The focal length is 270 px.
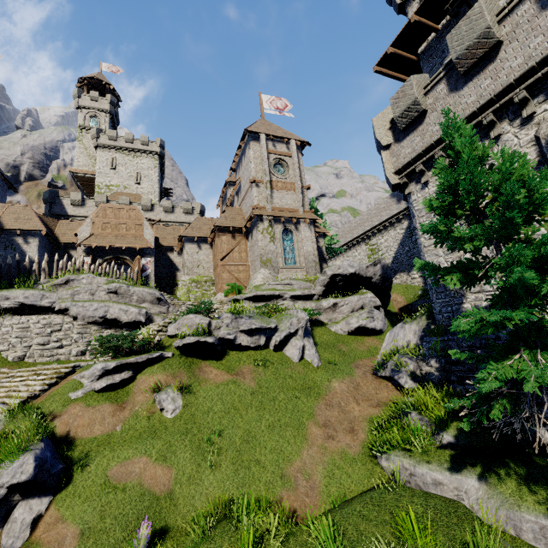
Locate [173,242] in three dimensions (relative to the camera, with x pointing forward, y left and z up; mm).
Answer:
(30703, 11274, 3502)

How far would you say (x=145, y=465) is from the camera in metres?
8.59

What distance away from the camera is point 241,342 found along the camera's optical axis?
14.1 meters

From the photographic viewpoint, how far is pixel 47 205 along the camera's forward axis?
37438mm

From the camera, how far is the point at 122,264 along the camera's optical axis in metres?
37.3

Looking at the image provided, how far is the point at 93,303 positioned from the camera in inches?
656

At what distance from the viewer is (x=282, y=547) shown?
6844 mm

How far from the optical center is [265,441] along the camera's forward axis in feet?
32.8

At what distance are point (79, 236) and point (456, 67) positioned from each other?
29.0 metres

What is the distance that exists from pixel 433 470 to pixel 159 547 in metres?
7.70

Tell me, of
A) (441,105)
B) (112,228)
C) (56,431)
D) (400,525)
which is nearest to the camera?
(400,525)

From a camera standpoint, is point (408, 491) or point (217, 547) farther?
point (408, 491)

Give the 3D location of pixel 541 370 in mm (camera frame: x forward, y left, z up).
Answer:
(4770, -4658, -1677)

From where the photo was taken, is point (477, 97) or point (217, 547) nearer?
point (217, 547)

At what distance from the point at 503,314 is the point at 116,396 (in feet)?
41.4

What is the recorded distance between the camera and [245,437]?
10.1 m

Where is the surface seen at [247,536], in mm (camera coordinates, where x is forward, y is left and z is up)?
(6574, 647, -6297)

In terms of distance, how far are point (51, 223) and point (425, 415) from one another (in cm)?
3462

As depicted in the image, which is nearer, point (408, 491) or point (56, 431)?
point (408, 491)

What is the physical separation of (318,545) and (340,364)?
363 inches

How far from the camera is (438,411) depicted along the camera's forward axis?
9477 millimetres

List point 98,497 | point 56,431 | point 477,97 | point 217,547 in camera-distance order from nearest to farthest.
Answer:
point 217,547 → point 98,497 → point 56,431 → point 477,97

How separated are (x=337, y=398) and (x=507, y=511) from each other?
21.0 ft
